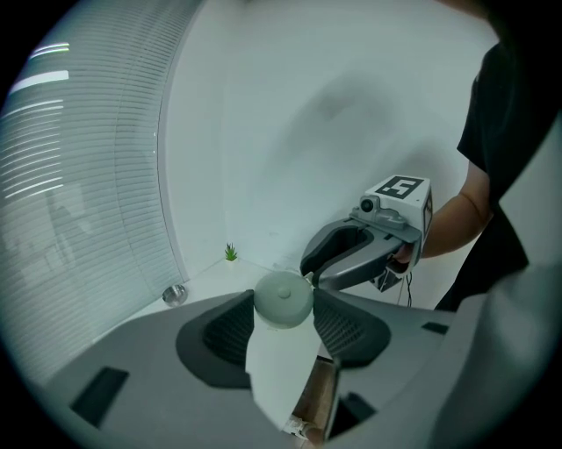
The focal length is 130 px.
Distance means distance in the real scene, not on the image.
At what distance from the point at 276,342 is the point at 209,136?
846mm

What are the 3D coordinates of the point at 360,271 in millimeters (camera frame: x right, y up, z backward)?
(78, -47, -113)

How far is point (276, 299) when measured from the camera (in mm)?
97

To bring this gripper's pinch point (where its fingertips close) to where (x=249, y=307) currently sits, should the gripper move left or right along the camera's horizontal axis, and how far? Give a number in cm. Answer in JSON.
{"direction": "left", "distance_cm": 3.0}

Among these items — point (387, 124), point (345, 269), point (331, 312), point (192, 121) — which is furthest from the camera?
point (192, 121)

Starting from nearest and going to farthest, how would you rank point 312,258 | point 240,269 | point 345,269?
point 345,269 → point 312,258 → point 240,269

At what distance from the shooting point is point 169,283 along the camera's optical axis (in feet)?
1.484

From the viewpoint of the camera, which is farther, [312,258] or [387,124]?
[387,124]

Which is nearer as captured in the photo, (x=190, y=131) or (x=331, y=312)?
(x=331, y=312)

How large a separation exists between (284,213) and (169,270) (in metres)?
0.559

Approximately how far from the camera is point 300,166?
0.447m

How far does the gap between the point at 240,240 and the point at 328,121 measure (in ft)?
2.149

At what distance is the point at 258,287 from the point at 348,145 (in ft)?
1.524

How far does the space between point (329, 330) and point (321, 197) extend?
1.391 feet

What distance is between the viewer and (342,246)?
7.11 inches

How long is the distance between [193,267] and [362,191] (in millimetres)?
771

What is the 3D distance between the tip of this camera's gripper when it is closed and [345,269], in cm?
5.4

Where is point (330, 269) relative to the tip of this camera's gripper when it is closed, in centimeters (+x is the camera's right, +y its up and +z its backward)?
(4.0, 0.8, -0.9)

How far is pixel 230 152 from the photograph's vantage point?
566 mm

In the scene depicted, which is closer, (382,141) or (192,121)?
(382,141)

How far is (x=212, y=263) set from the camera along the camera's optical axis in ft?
2.129

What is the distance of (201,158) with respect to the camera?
0.508 m

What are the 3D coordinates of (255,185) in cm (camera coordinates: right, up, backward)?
(-10.7, 16.1, -55.0)

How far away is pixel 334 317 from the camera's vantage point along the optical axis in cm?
6.5

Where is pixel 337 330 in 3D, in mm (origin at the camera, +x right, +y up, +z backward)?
(33, -62, -61)

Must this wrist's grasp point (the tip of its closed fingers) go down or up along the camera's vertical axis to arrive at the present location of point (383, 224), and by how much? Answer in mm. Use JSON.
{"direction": "up", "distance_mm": 51}

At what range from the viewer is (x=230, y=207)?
0.651m
